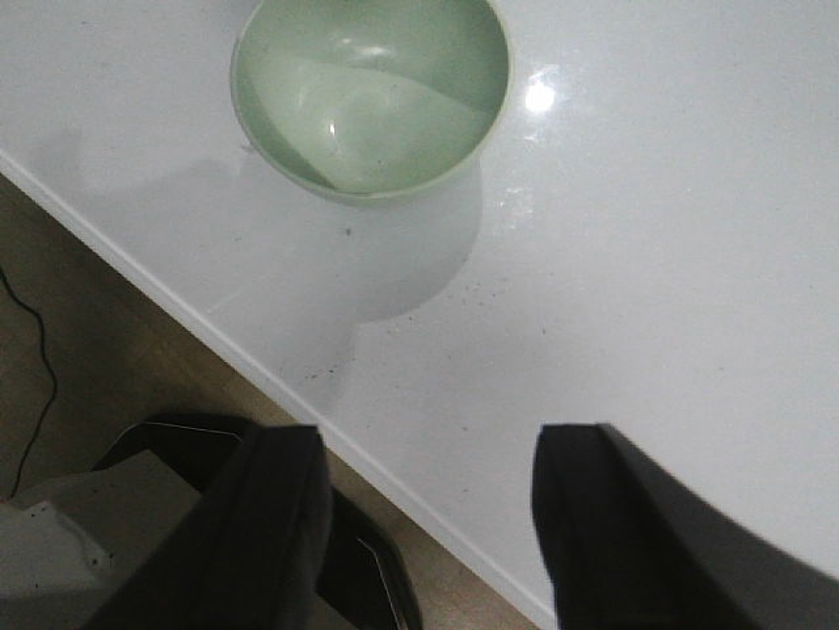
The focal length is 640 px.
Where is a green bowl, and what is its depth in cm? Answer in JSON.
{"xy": [365, 97], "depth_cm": 37.6}
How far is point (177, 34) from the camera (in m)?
0.390
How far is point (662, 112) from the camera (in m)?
0.372
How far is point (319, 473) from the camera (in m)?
0.105
